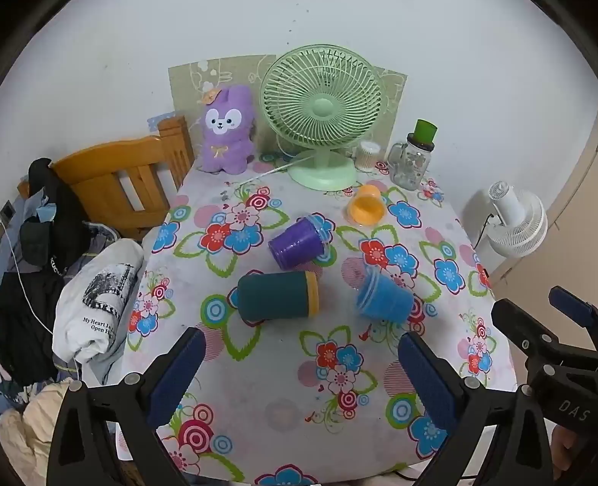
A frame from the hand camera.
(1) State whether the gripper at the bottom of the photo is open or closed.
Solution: The gripper is open, with its two jaws spread wide apart.
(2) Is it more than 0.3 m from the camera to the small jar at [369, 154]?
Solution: Yes
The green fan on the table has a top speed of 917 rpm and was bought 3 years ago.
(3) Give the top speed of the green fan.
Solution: 917 rpm
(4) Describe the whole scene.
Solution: A table with a flowered cover stands against a white wall, with several colorful cups lying on it and a green fan, a purple plush toy and a glass jar toward the back. Clothes are piled beside a wooden frame on the left, and a white fan is on the right. Dark gripper or robot arm parts reach in from the bottom and right edges.
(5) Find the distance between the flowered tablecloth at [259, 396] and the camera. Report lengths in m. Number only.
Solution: 0.259
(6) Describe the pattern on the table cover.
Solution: It has colorful flowers, green leaves and round swirl or dot shapes on a pale background.
